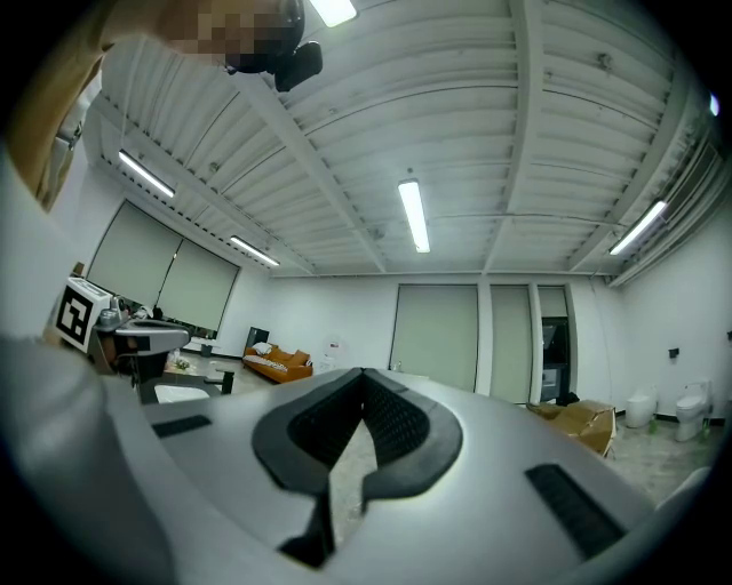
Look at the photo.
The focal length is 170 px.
- excess range of the surface at (233, 258) relative to the surface at (463, 254): 146cm
- excess range of the surface at (501, 293) relative to the surface at (411, 207): 110cm
